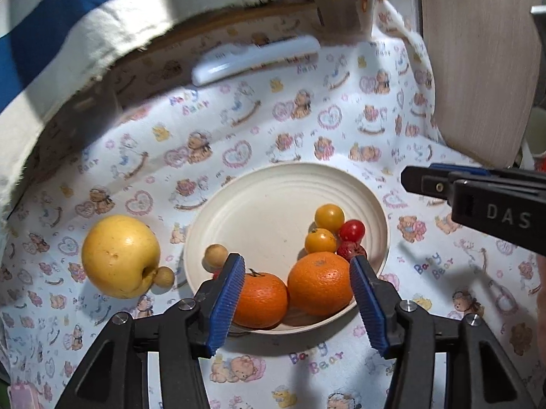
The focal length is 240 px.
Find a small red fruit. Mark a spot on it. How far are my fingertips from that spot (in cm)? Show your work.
Where the fingertips would meet: pixel (294, 259), depth ≈ 13.1 cm
Small red fruit: pixel (353, 229), depth ≈ 20.3 cm
Forward = object depth - fingertip depth = 20.3 - 13.1 = 7.2 cm
Right of the fingertips ≈ 5.1 cm
Down from the fingertips ≈ -0.6 cm
Total distance = √(forward² + right² + down²) = √(7.2² + 5.1² + (-0.6)²) = 8.8 cm
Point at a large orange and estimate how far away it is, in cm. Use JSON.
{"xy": [318, 280], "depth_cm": 15.3}
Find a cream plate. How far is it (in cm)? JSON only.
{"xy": [262, 214], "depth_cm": 25.8}
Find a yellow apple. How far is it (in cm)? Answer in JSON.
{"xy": [121, 252], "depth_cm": 16.5}
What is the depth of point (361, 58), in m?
0.273
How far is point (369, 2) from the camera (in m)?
0.229
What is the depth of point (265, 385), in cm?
13.9
